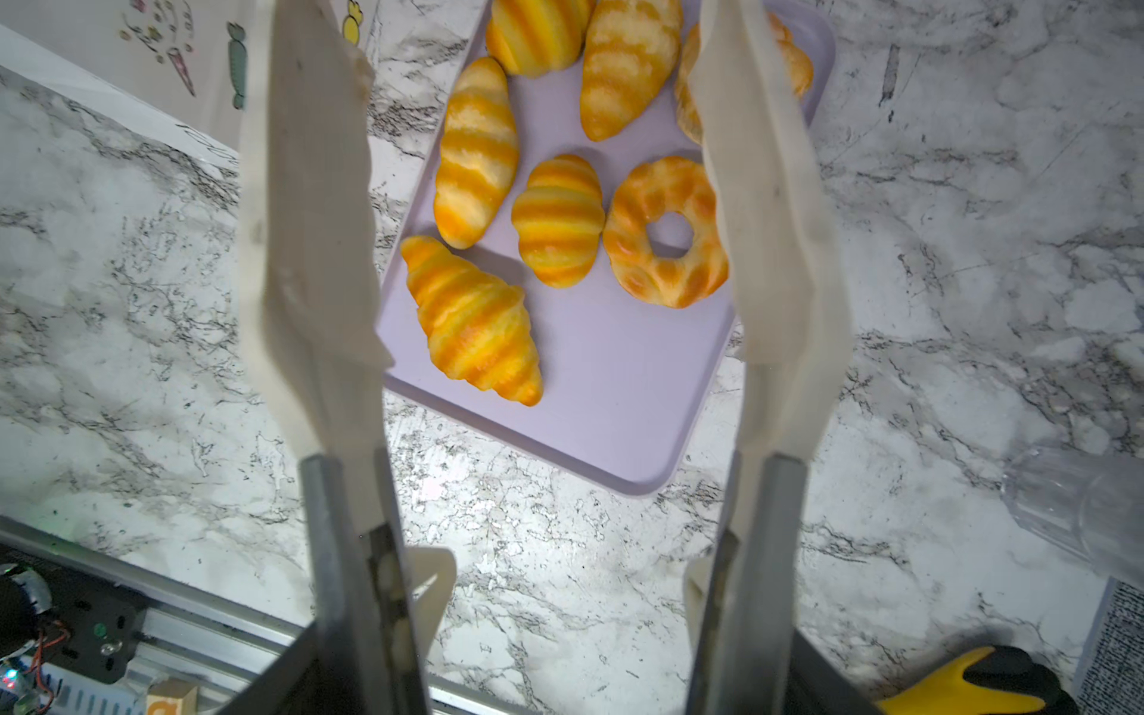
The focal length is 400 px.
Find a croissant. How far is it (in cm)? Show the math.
Position in the image: (471, 308)
Edges: (425, 332), (525, 309)
Apparent span = √((525 - 425)² + (332 - 309)²) = 103 px
True span ≈ 7.5 cm
Distance from the camera = focal length × true span / apparent span = 400 × 7.5 / 103 = 29.1 cm
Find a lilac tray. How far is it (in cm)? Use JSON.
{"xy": [629, 356], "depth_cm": 32.3}
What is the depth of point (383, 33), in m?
0.326
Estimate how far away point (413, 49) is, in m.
0.326
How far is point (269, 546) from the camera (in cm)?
33.8
